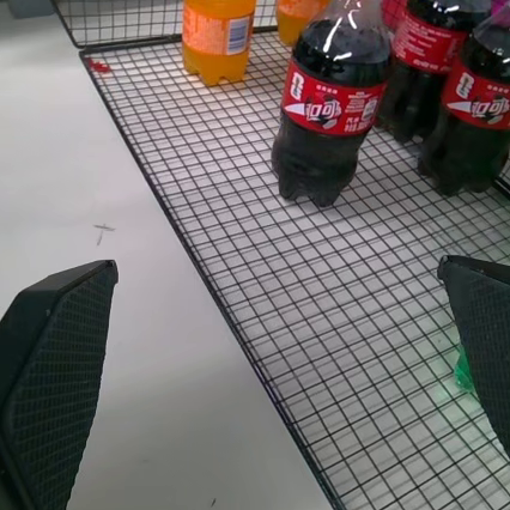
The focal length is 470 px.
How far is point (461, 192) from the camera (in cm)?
36.9
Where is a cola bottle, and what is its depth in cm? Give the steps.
Position in the image: (339, 62)
Edges: (289, 68), (382, 90)
Span in the image = √((382 - 289)² + (90 - 68)²) = 96 px
True span ≈ 5.8 cm
Distance from the camera = focal length × true span / span in the image = 470 × 5.8 / 96 = 28.4 cm
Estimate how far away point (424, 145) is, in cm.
35.7
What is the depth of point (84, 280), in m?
0.086
